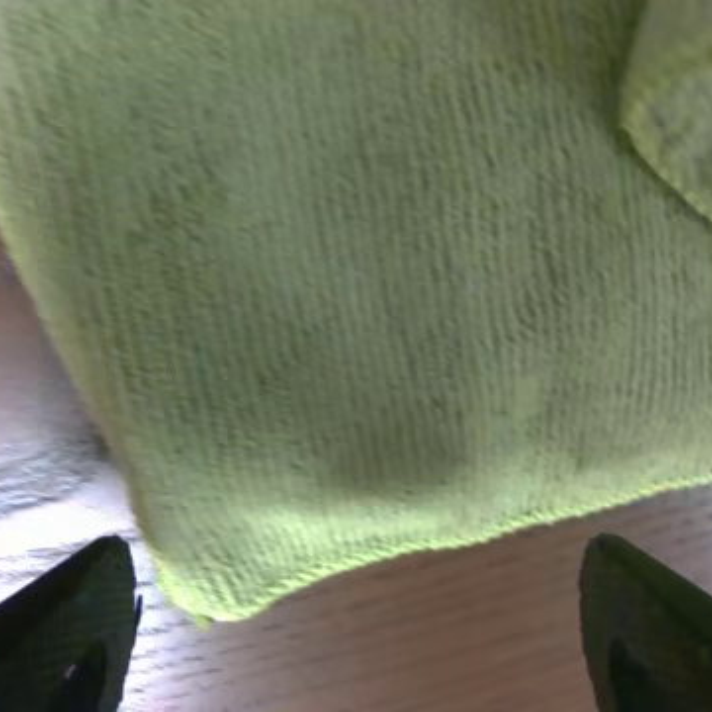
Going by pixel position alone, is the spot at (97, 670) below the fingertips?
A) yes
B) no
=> A) yes
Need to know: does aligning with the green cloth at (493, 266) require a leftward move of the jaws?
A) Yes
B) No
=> B) No
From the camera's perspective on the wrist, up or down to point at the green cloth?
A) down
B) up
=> B) up
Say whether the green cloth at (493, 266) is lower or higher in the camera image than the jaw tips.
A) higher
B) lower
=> A) higher
